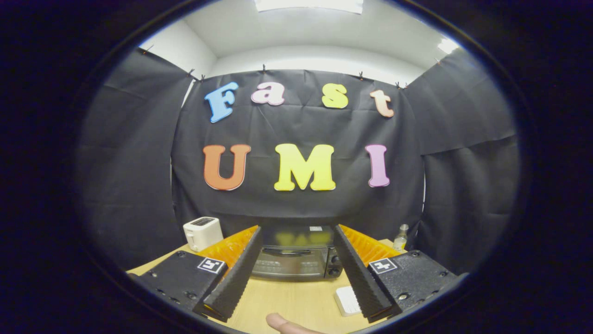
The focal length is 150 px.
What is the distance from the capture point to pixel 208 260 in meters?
0.061

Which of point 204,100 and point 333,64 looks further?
point 333,64

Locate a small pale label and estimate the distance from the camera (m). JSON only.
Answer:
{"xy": [316, 228], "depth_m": 0.560}

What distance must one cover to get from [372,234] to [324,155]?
66.6 cm

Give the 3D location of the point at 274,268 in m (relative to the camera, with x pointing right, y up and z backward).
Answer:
(-0.095, -0.420, -0.425)

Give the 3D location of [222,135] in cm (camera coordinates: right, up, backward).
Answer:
(-50.3, 25.0, -84.4)

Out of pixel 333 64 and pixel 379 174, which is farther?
pixel 333 64

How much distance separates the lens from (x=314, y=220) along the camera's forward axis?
2.611ft

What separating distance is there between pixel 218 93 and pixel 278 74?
50.2cm

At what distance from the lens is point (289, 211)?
80.3cm

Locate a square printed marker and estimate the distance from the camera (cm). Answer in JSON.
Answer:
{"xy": [211, 265], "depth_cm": 5.7}

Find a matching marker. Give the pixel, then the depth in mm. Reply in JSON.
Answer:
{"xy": [382, 266], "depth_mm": 58}

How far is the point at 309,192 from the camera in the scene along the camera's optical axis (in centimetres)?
83.3

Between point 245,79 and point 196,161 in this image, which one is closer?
point 196,161

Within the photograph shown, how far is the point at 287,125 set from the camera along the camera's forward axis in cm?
89.0

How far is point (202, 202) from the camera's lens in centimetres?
75.4

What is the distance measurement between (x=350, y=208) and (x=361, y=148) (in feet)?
1.415

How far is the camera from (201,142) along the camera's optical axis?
0.813 metres

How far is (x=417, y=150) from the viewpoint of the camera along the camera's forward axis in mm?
833

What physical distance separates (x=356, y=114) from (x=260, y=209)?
93.1cm
